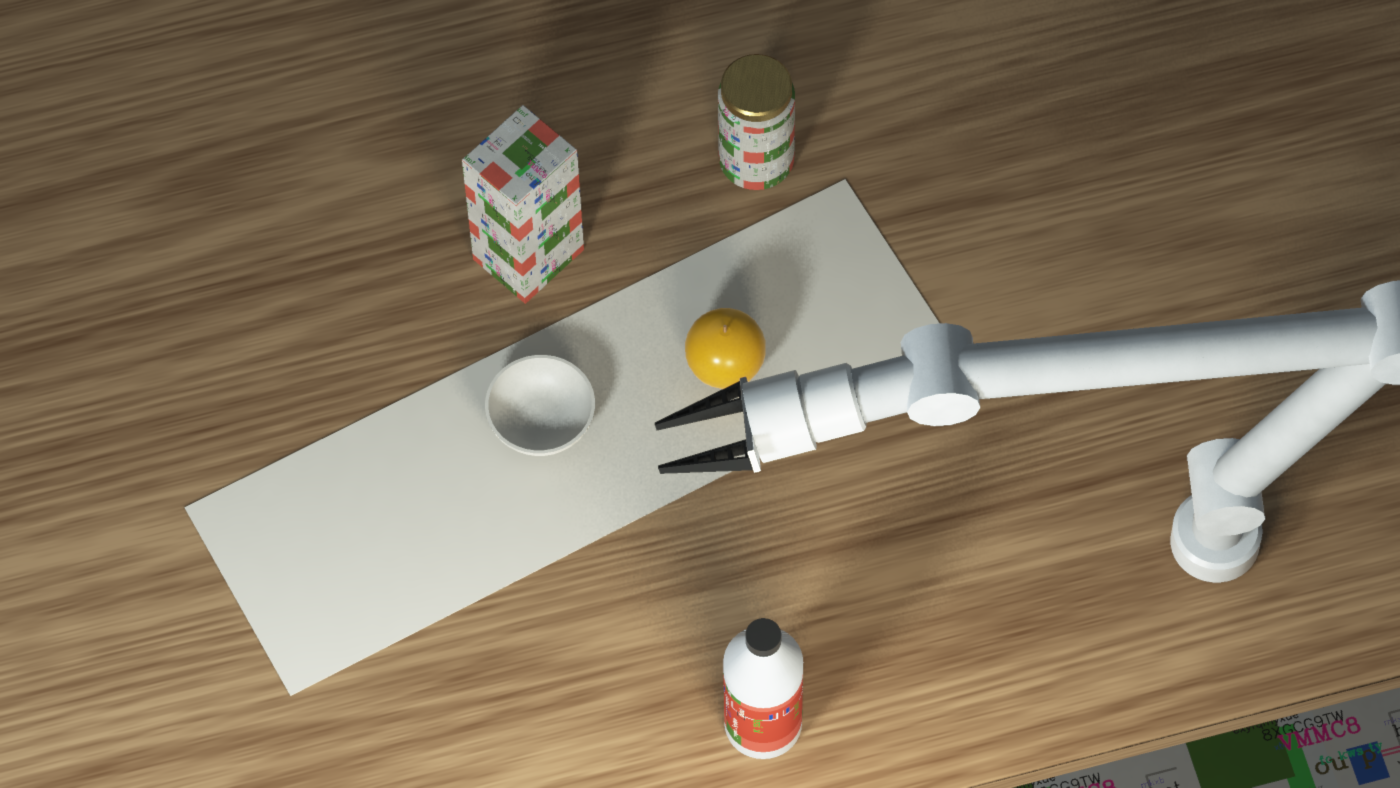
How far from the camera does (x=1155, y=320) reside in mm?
4381

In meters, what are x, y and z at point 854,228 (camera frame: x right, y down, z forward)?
(0.141, -0.151, 4.424)

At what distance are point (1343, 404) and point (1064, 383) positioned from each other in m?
0.234

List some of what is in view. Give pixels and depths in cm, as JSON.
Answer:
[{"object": "bottle", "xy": [763, 690], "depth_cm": 407.1}, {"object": "box", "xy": [523, 203], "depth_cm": 423.8}]

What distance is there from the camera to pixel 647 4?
4.534 m

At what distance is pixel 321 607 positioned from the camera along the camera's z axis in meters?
4.262

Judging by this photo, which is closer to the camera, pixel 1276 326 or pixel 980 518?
pixel 1276 326

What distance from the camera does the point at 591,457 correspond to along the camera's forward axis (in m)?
4.324

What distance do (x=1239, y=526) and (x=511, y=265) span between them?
0.695 metres

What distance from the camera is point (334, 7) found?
14.884 ft

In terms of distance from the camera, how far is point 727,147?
439.2cm

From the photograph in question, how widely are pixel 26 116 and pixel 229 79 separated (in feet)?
0.624

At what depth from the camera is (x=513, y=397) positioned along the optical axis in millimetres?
4344

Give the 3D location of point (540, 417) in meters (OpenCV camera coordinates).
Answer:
(-0.143, 0.021, 4.338)

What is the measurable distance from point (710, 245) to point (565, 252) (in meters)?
0.135

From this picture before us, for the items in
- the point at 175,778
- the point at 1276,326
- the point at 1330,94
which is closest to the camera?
the point at 1276,326

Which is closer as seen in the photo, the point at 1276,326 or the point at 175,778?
the point at 1276,326

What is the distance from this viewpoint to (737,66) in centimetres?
434.2
